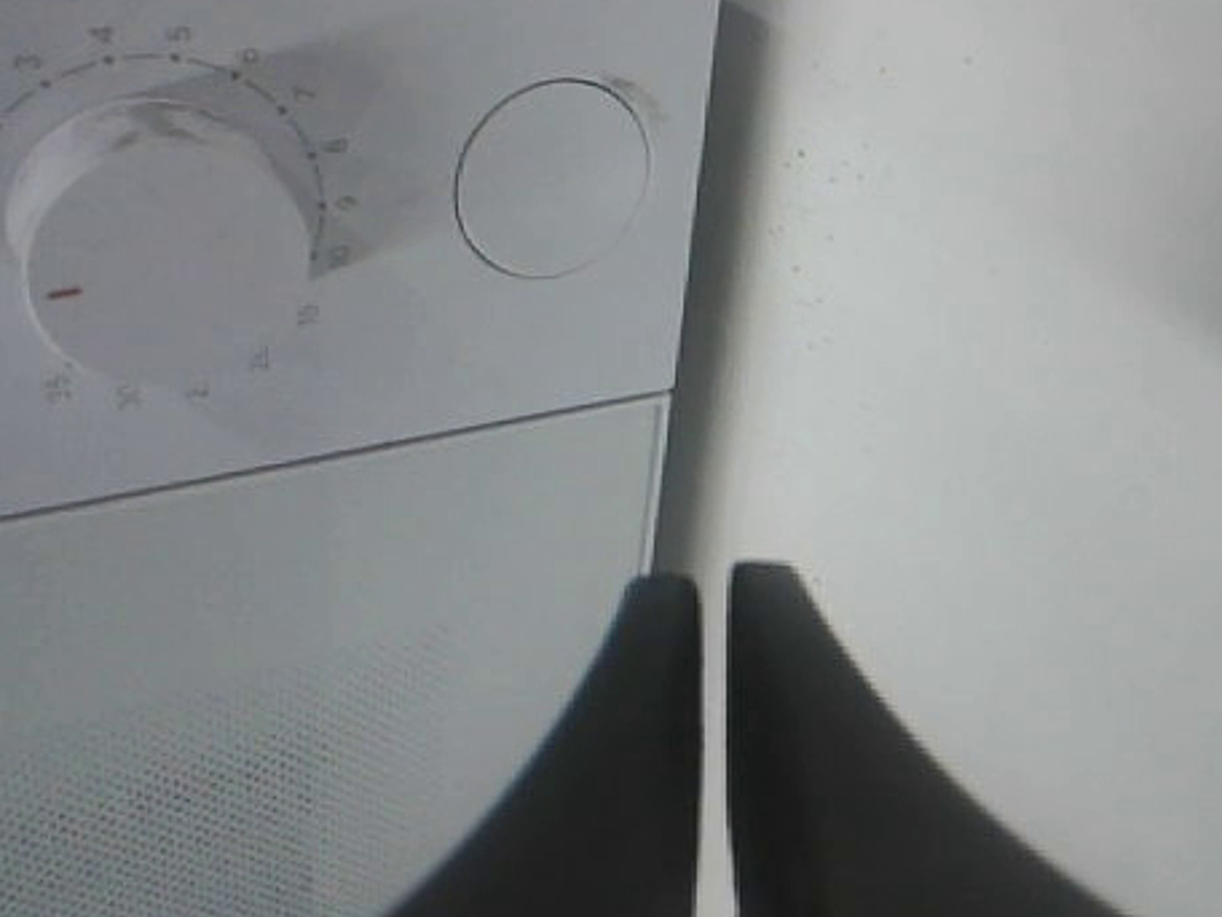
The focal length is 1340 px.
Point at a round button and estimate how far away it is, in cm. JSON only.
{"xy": [553, 180], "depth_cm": 21.7}
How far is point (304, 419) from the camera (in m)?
0.22
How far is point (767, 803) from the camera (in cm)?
8.1
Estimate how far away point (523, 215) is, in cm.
21.7
